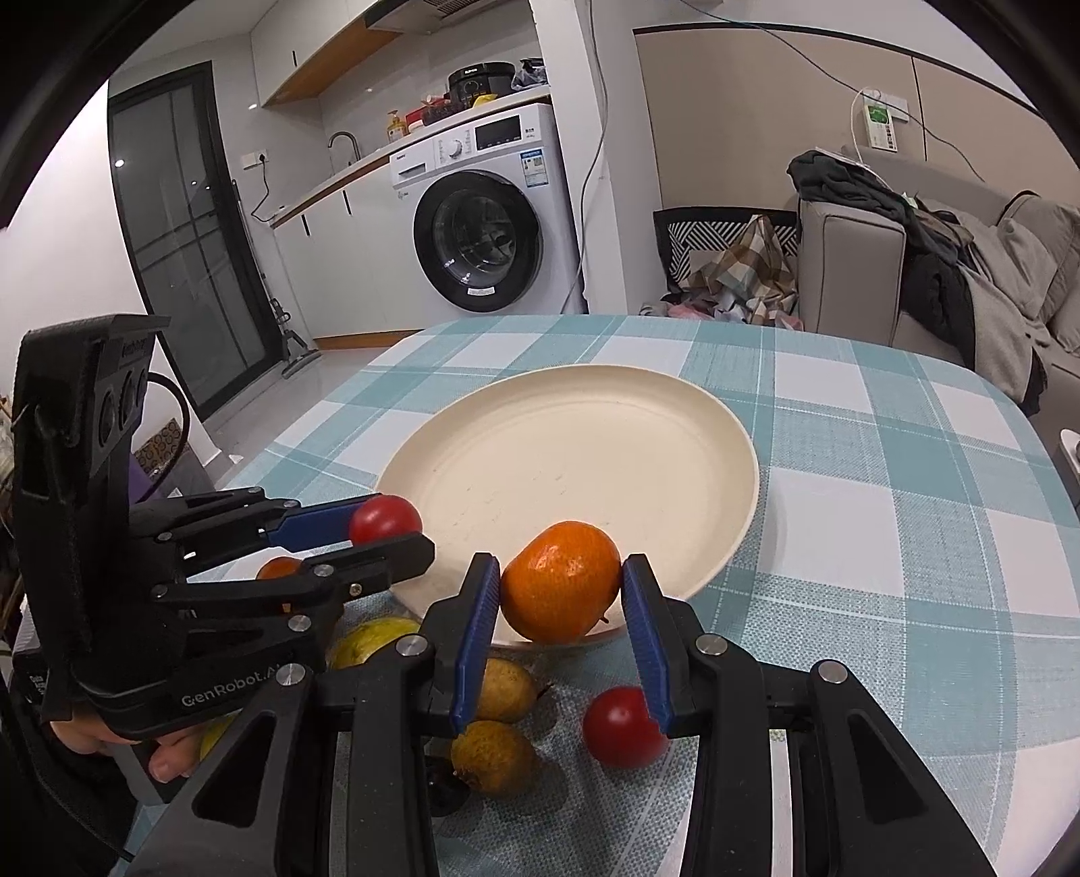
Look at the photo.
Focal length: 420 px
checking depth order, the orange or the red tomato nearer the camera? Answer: orange
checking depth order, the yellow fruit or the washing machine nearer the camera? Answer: yellow fruit
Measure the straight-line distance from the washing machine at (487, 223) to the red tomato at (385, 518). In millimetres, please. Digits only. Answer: 1514
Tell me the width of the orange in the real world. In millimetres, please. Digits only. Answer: 39
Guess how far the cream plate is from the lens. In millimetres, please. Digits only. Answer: 250
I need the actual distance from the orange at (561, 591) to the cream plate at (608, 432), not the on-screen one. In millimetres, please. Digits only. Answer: 155
